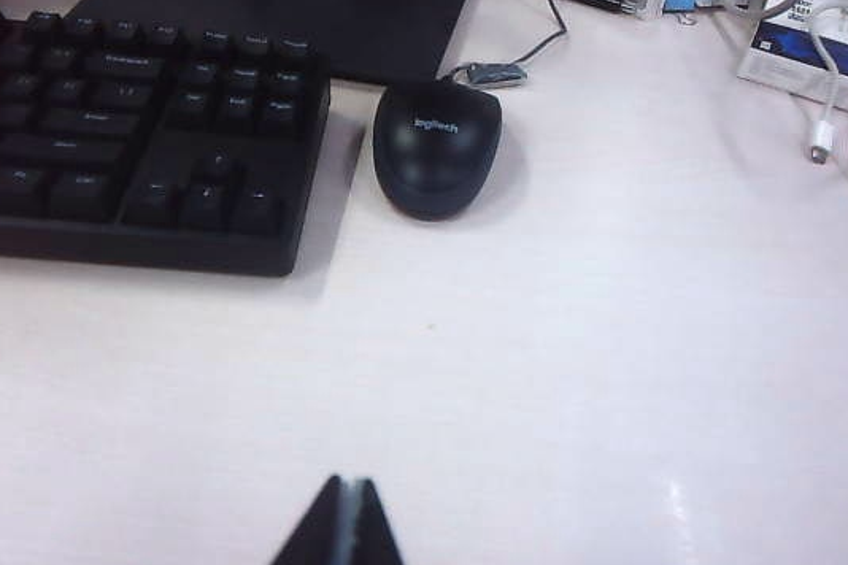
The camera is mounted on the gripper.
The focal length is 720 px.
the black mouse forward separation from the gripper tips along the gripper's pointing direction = 0.23 m
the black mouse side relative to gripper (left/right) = right
